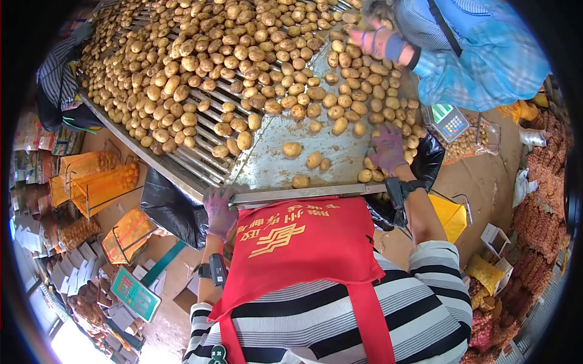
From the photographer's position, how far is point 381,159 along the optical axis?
458 millimetres

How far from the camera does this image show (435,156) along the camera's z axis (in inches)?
25.76

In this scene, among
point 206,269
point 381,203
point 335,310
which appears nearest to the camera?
point 335,310

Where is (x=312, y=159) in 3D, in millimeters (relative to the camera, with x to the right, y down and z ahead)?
(50, -93, 515)

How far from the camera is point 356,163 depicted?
0.55m

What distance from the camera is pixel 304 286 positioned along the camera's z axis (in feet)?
0.56

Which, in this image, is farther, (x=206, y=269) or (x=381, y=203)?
(x=381, y=203)

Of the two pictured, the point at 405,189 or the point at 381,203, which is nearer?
the point at 405,189

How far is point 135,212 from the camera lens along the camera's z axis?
0.94m

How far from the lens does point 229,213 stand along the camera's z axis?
1.492ft

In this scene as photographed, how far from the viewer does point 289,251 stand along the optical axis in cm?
25.2

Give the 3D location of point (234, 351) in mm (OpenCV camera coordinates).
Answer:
(-65, 173, 141)

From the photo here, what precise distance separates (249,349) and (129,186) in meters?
1.82

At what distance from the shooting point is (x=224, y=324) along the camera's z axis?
0.573 feet

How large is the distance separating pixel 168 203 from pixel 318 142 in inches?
28.07

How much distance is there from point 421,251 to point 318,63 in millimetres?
552

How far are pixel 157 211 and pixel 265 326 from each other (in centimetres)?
78.9

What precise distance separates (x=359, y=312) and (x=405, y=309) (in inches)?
2.13

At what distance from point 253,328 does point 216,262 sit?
0.734 ft

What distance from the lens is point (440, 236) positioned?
0.28 metres

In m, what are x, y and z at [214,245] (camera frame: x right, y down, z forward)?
(-0.194, 0.129, 0.415)

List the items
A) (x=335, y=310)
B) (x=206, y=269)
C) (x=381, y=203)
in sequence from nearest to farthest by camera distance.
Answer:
(x=335, y=310) < (x=206, y=269) < (x=381, y=203)
